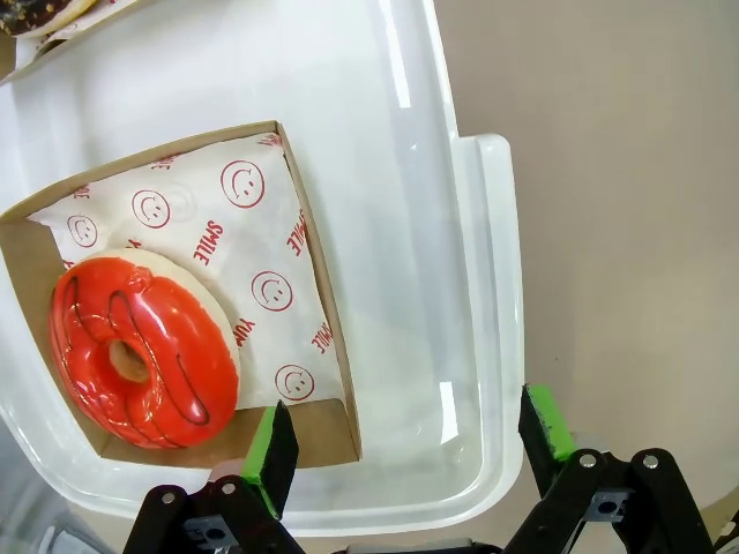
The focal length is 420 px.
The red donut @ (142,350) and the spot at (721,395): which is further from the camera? My answer is the spot at (721,395).
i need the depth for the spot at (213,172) Estimated at 5.8 in.
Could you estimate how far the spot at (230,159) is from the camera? About 5.7 in.
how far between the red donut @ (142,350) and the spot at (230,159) Roughly 3.1 in.
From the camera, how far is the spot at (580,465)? Its depth is about 3.5 in.
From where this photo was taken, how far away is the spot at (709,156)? I'd estimate 5.6 in.
